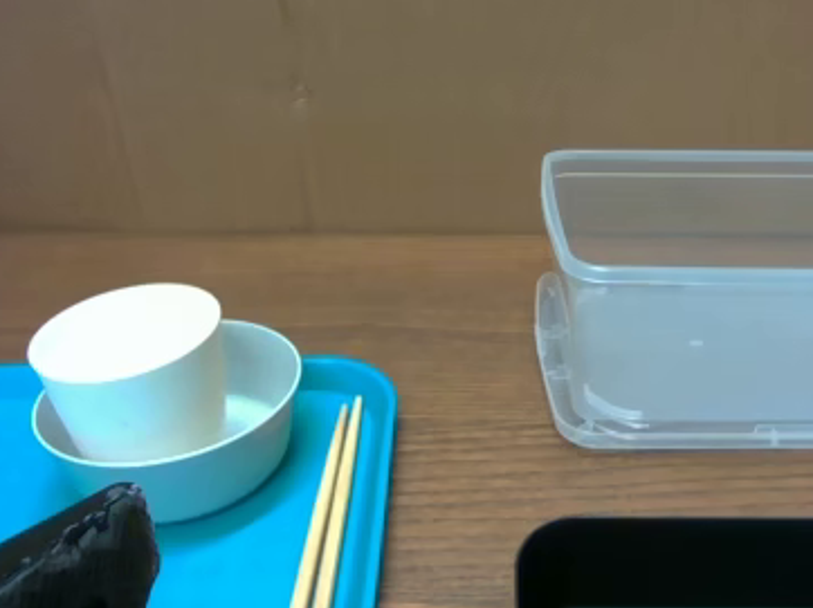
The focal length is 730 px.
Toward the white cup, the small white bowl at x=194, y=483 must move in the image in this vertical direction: up.
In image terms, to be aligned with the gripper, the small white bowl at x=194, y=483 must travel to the right.
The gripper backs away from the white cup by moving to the right.
